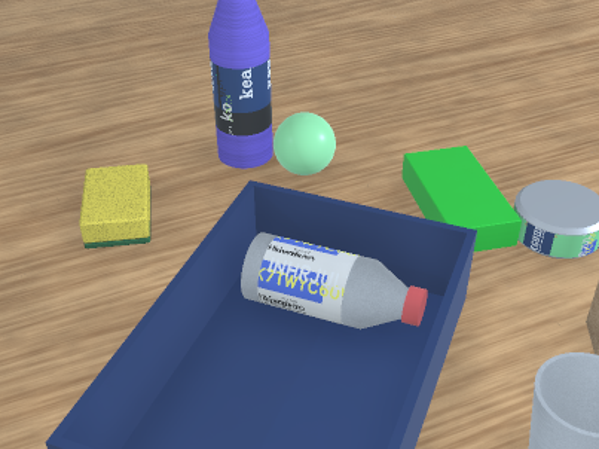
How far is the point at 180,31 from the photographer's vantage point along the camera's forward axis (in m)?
1.121

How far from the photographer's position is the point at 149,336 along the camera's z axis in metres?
0.557

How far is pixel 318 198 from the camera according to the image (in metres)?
0.669

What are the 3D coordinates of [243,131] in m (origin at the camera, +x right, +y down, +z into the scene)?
(-0.059, -0.095, 0.815)

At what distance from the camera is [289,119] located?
2.636 feet

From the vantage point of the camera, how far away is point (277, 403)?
0.584m

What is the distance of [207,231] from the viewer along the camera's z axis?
75.7cm

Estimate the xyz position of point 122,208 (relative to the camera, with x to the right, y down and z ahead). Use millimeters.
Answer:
(-165, -14, 735)

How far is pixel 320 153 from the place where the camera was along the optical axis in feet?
2.607

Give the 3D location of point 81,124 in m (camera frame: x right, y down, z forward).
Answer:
(-0.254, -0.116, 0.919)

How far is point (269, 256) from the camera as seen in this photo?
2.084 feet

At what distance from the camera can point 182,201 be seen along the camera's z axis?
79.6 cm
